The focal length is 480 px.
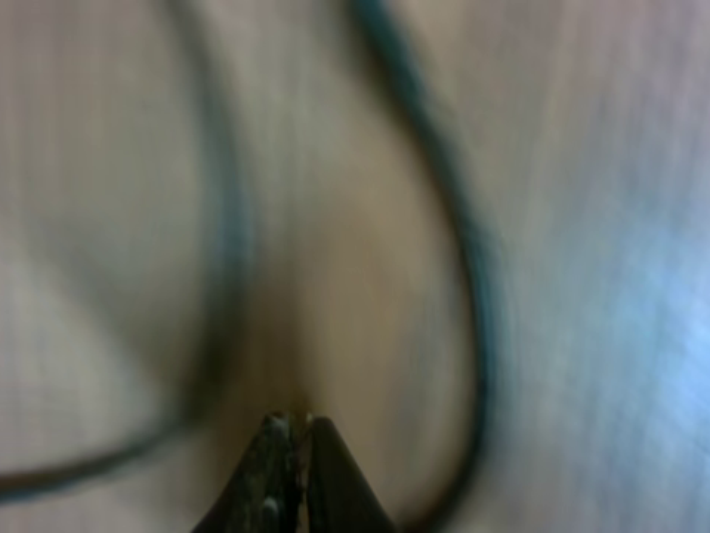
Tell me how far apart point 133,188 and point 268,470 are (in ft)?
0.213

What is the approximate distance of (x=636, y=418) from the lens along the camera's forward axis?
0.103m

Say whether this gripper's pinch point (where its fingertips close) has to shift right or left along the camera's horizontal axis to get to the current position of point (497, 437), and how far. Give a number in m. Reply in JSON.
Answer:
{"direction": "right", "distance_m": 0.039}

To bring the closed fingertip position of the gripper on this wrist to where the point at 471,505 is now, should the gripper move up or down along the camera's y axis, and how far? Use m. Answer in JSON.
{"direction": "down", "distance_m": 0.017}

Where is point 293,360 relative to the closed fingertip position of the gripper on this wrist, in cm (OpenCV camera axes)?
(-0.4, -1.4, 0.8)

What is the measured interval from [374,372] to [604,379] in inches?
1.82

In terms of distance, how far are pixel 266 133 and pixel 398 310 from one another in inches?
1.78

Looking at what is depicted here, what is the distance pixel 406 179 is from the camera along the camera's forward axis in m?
0.097

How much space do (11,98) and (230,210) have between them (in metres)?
0.054

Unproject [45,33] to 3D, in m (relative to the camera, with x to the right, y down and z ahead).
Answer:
(-0.065, -0.049, 0.094)

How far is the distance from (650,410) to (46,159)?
0.137 m

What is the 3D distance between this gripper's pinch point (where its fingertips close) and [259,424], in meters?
0.016

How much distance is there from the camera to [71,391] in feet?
0.344

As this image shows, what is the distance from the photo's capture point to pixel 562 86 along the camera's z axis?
3.73 inches

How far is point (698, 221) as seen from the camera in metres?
0.098

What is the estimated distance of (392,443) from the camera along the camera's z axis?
10.5 centimetres

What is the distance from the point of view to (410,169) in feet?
0.319

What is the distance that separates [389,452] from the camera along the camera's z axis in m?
0.105

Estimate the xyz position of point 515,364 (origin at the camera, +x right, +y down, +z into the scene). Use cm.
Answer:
(3.3, 2.0, 10.2)

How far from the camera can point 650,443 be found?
104 mm

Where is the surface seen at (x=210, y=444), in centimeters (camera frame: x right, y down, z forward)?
(-3.3, 4.0, 10.6)

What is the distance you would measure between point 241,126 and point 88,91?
0.034 meters
